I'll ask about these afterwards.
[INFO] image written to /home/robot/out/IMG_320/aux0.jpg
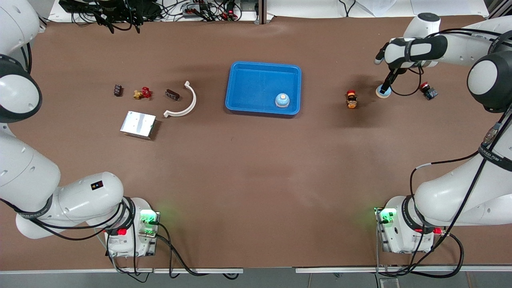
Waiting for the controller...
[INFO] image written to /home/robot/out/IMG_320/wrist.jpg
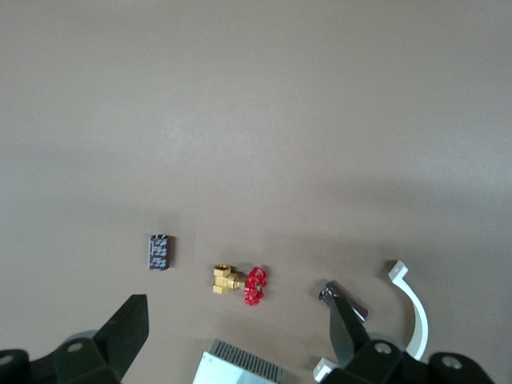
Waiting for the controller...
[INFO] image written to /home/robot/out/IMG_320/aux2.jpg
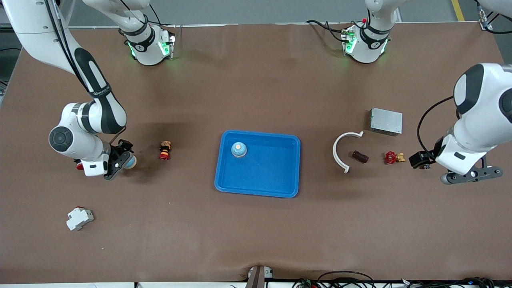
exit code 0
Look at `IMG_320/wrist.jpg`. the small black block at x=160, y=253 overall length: 5.1 centimeters
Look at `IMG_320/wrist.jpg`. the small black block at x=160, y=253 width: 2.9 centimeters
